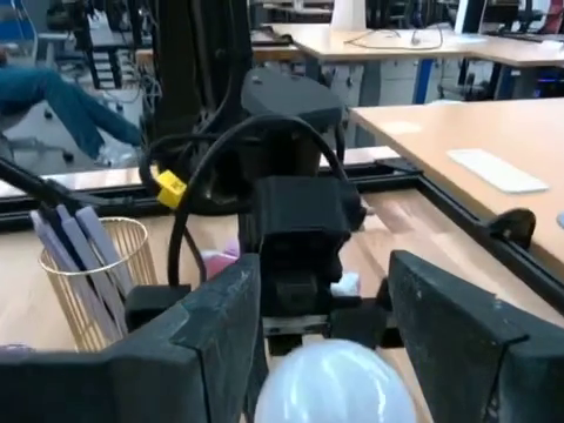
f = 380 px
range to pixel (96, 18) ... 222.2 centimetres
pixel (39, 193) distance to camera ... 47.2 centimetres
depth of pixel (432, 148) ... 76.8 centimetres
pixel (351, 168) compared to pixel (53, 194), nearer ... pixel (53, 194)
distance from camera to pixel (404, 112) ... 101.8 centimetres
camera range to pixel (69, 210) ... 31.2 centimetres
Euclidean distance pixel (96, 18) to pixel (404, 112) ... 202.2 centimetres
